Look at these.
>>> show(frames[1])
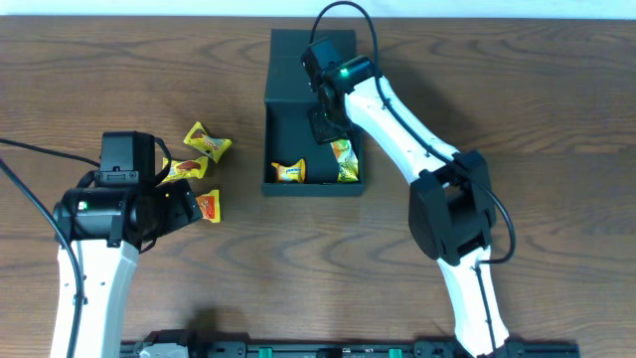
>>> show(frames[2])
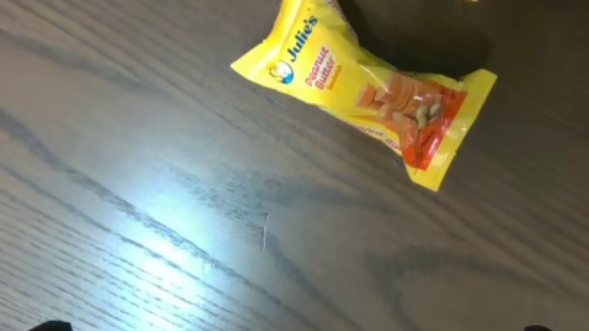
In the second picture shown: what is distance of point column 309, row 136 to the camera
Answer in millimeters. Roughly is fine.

The z-distance from the camera to point column 309, row 136 is 264 millimetres.

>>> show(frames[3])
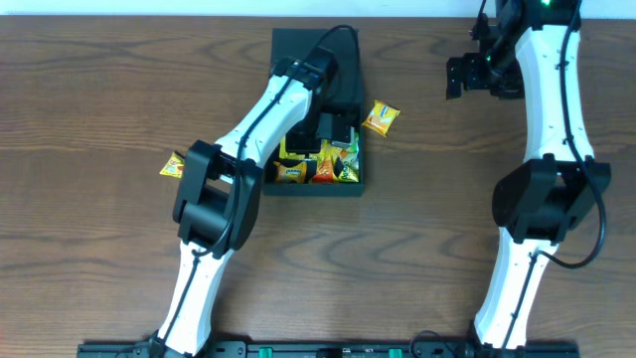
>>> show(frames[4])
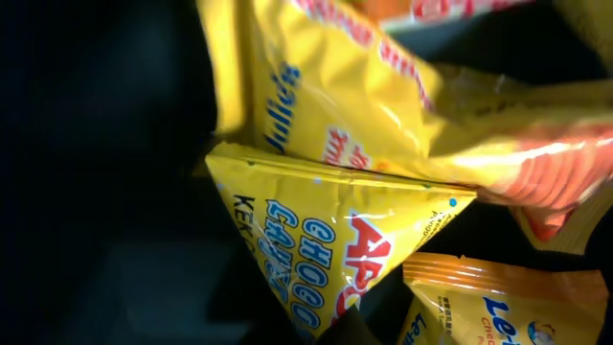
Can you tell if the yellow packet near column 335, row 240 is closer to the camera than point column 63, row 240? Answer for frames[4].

yep

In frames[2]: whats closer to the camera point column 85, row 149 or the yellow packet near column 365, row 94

Of point column 85, row 149 and the yellow packet near column 365, row 94, nearest the camera position is the yellow packet near column 365, row 94.

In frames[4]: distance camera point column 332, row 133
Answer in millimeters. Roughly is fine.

The scene depth at point column 332, row 133 is 60 millimetres.

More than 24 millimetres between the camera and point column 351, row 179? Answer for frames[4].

yep

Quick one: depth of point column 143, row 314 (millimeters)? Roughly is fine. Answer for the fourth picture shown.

Relative to the camera, point column 143, row 314 sits at a depth of 133 millimetres.

